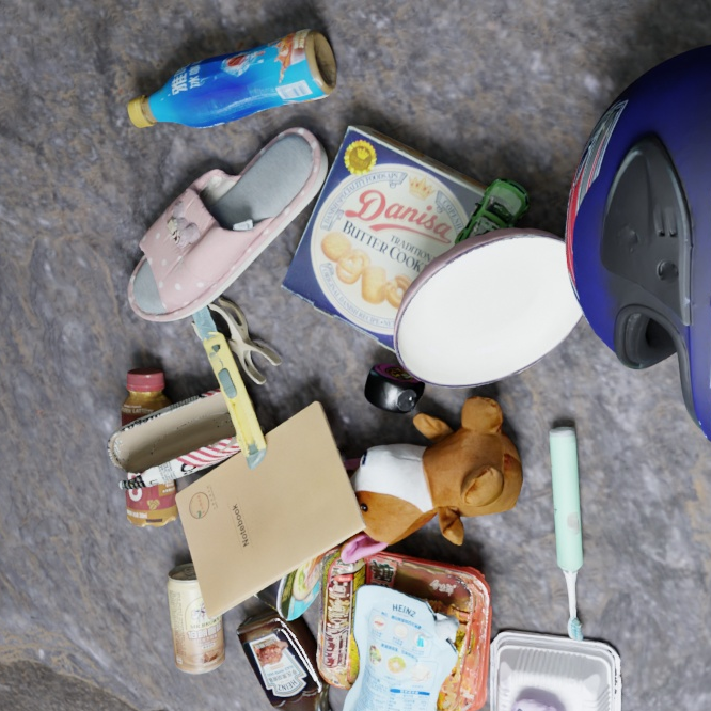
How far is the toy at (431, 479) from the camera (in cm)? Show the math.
Endpoints: (350, 479), (522, 479)
Actual span ≈ 17.1 cm
Apparent span = 522 - 350 = 172 px
Focal length ≈ 980 px
Depth = focal length × actual span / apparent span = 980 × 17.1 / 172 = 97.4 cm
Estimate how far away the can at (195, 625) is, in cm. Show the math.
Endpoints: (189, 563), (202, 673)
Actual span ≈ 12.8 cm
Apparent span = √((202 - 189)² + (673 - 563)²) = 111 px
Depth = focal length × actual span / apparent span = 980 × 12.8 / 111 = 113.0 cm
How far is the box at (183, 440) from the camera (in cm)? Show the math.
Endpoints: (111, 462), (232, 416)
Actual span ≈ 13.9 cm
Apparent span = √((232 - 111)² + (462 - 416)²) = 129 px
Depth = focal length × actual span / apparent span = 980 × 13.9 / 129 = 105.6 cm
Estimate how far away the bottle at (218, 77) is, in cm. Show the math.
Endpoints: (128, 113), (335, 59)
Actual span ≈ 21.4 cm
Apparent span = √((335 - 128)² + (113 - 59)²) = 214 px
Depth = focal length × actual span / apparent span = 980 × 21.4 / 214 = 98.0 cm
